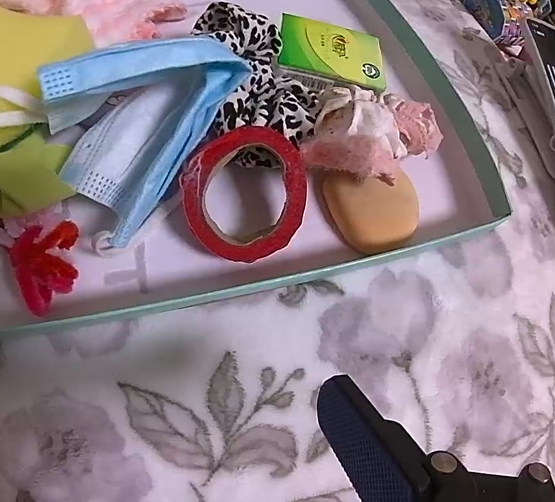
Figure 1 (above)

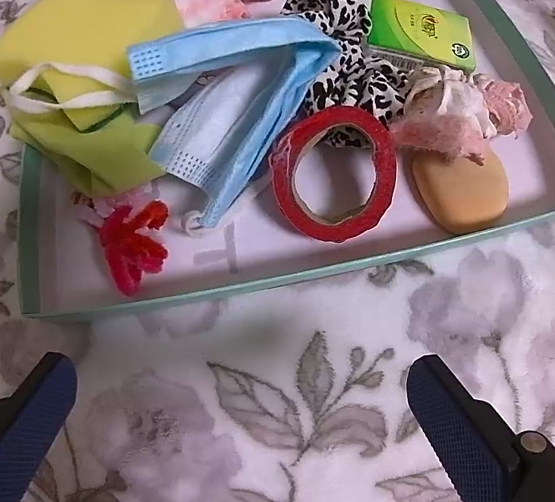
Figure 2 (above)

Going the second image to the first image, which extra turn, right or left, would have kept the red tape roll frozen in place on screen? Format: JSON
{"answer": "left"}
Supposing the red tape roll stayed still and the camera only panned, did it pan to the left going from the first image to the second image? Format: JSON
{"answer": "yes"}
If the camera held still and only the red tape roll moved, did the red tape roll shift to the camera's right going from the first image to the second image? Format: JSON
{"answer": "yes"}
